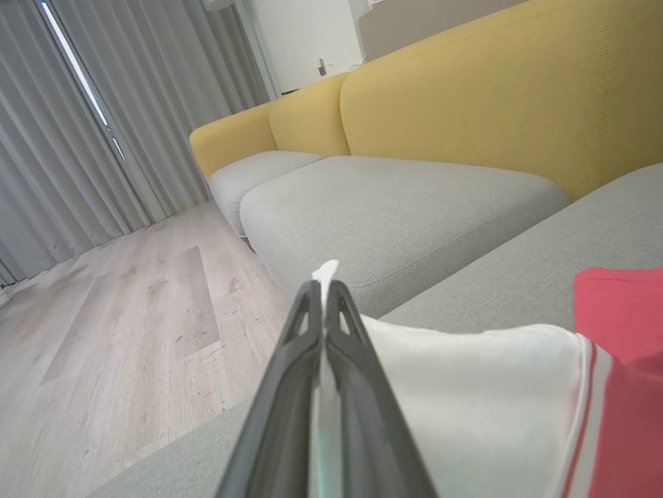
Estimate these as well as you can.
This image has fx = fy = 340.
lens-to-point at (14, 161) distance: 8.8 ft
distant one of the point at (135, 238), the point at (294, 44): The point at (135, 238)
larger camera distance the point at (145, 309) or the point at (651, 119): The point at (145, 309)
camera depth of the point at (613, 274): 1.1 ft
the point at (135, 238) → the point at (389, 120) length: 8.5 ft
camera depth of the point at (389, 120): 4.1 ft
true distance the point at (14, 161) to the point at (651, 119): 12.8 ft
